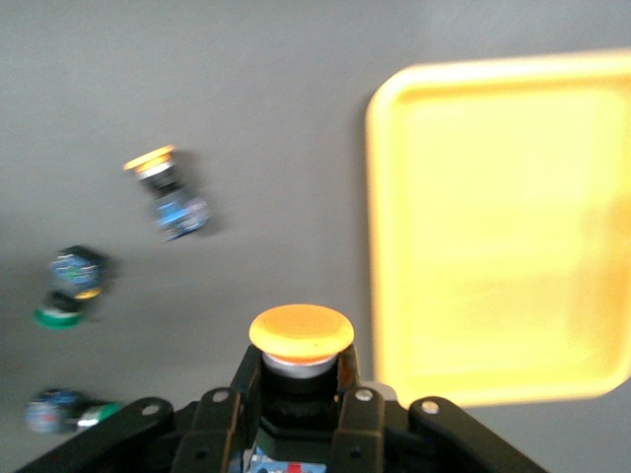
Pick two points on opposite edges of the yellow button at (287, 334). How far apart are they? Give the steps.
Actual size ~ 4.0 cm
Edges: (248, 334), (354, 334)
Size in the image = 354 - 248 = 106 px
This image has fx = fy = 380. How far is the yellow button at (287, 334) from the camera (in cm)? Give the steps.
Distance from the camera = focal length * actual size / size in the image = 380 * 4.0 / 106 = 14.3 cm
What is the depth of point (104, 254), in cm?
38.5
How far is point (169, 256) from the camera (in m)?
0.387
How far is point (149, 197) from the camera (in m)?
0.371
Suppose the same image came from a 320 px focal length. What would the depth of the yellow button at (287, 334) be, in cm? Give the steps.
Distance from the camera = focal length * actual size / size in the image = 320 * 4.0 / 106 = 12.1 cm
